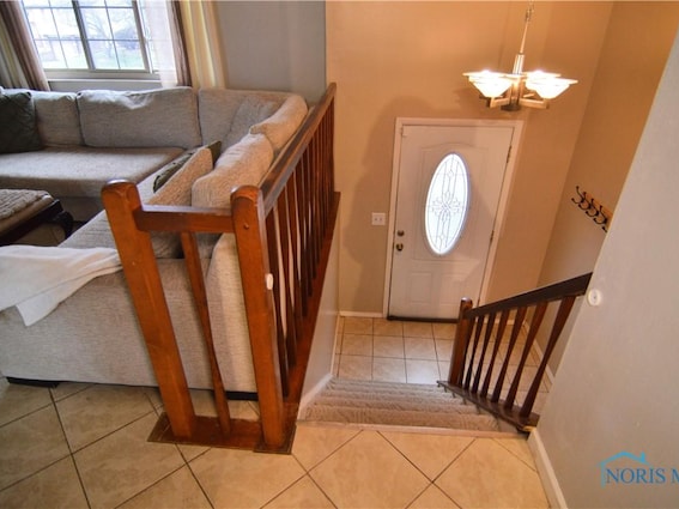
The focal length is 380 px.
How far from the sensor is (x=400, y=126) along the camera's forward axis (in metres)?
3.11

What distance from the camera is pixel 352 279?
152 inches

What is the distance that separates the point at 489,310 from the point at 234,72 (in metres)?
3.13

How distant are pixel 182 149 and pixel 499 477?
3.47m

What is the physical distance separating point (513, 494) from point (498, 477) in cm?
7

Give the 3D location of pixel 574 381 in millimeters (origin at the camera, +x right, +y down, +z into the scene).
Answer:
(781, 422, 1265)

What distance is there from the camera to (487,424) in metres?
1.91

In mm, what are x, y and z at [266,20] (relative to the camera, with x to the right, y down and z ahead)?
(-642, -2059, 3392)

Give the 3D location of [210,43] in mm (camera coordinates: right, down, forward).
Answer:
(-1172, -1913, 3499)

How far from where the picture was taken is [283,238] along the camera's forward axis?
1492mm

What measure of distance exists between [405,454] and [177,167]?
1798mm

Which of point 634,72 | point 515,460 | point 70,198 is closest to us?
point 515,460

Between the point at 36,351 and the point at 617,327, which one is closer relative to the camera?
the point at 617,327

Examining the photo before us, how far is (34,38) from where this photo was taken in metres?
3.85

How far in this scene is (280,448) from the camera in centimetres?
152

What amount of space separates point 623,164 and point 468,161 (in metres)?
1.10

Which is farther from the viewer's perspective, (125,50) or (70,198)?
(125,50)

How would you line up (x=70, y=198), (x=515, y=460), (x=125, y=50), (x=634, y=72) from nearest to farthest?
(x=515, y=460) < (x=634, y=72) < (x=70, y=198) < (x=125, y=50)

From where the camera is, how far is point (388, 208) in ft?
11.4

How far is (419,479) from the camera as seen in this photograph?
146 cm

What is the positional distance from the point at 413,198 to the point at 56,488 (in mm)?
2954

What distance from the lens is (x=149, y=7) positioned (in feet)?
11.2

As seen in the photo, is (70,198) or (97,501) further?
(70,198)
